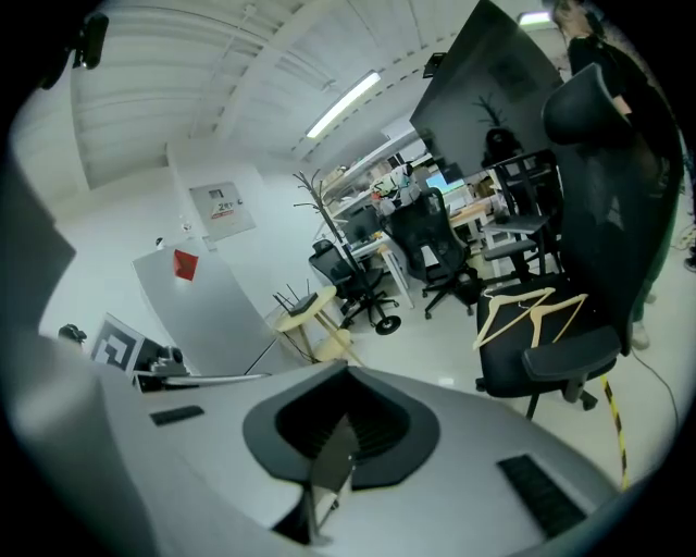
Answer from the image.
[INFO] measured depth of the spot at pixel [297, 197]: 2.43 m
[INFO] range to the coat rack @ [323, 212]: 1.40 m
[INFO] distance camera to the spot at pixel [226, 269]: 0.94 m
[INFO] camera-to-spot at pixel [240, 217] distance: 1.41 m
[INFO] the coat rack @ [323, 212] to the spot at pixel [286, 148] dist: 2.16 m
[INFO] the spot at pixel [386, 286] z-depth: 2.58 m
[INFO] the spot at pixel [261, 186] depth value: 1.69 m
